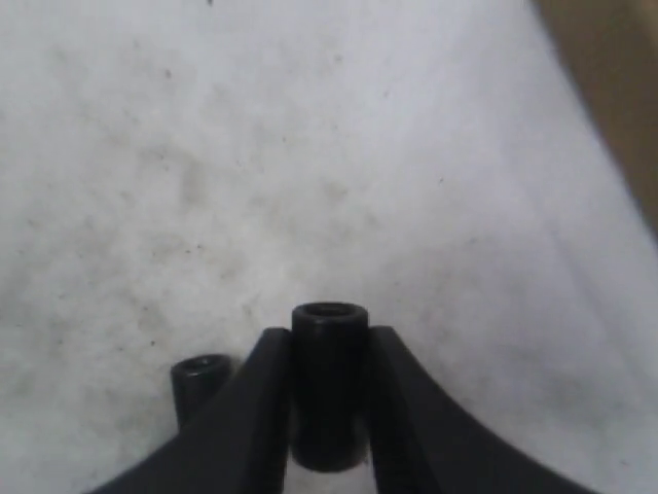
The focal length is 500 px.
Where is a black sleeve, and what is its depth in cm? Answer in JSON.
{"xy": [330, 391], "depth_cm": 10.5}
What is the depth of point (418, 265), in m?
0.166
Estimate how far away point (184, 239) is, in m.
0.159
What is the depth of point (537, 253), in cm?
16.9
